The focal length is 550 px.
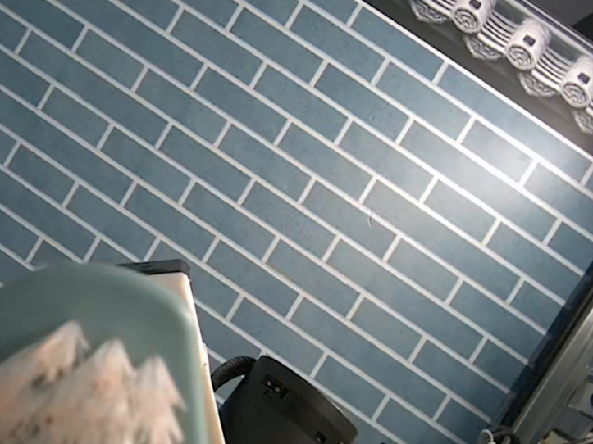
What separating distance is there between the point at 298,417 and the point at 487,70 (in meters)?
0.65

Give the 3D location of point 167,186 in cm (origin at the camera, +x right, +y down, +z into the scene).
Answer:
(-16.4, -4.2, 69.3)

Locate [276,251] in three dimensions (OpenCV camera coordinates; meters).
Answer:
(-0.030, 0.038, 0.722)

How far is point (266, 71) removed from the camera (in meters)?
0.74

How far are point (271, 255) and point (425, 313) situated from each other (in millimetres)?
202

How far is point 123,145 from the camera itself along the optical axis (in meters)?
0.68

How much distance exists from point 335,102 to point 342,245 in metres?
0.17

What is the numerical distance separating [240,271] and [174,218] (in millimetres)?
105

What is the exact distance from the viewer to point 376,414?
29.07 inches

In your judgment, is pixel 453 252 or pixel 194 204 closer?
pixel 194 204

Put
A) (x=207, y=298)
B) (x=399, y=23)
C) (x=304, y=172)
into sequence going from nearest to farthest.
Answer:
1. (x=207, y=298)
2. (x=304, y=172)
3. (x=399, y=23)

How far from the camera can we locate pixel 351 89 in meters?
0.77

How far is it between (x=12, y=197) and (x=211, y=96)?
11.16 inches

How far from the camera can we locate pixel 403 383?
2.467 ft

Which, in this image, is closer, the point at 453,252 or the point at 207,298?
the point at 207,298

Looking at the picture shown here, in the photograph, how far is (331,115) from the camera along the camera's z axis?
0.76 metres

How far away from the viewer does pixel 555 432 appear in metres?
0.85

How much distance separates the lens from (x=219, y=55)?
2.379 ft

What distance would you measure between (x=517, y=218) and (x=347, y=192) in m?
0.21

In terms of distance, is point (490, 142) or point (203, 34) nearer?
point (203, 34)

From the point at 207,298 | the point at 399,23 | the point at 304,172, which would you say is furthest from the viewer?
the point at 399,23

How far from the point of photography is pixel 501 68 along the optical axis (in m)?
0.82

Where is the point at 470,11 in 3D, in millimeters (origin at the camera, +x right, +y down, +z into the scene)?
(195, -238, 793)
